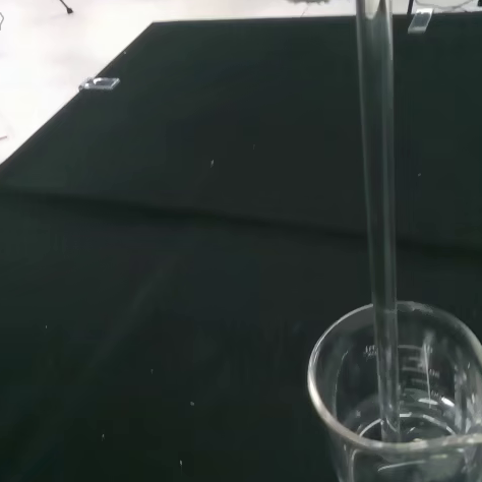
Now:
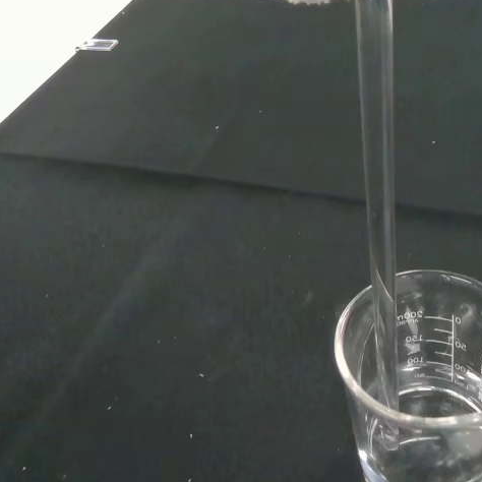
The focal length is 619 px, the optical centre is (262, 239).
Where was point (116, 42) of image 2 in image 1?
[117, 80]
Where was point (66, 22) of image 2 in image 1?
[76, 57]
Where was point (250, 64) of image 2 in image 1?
[245, 100]
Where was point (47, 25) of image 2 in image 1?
[57, 61]
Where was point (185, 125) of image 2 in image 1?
[182, 161]
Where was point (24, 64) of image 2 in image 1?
[35, 99]
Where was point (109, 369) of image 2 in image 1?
[105, 400]
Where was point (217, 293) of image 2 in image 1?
[209, 324]
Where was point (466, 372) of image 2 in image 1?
[441, 399]
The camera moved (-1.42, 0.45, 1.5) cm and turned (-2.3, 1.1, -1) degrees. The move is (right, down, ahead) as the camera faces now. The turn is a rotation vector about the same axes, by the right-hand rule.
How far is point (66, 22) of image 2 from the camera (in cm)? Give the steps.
Same point in image 1: (76, 57)
Lens distortion: small
Without the rotation = (76, 57) rotated by (2.3, -1.1, 1) degrees = (64, 25)
Parallax in y = 25 - 22 = 3 px, too small to triangulate
Depth: about 252.8 cm
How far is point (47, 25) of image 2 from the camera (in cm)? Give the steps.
Same point in image 1: (57, 61)
Lens distortion: small
Without the rotation = (57, 61) rotated by (2.3, -1.1, 1) degrees = (44, 29)
Parallax in y = 29 - 25 = 4 px, too small to triangulate
Depth: about 254.1 cm
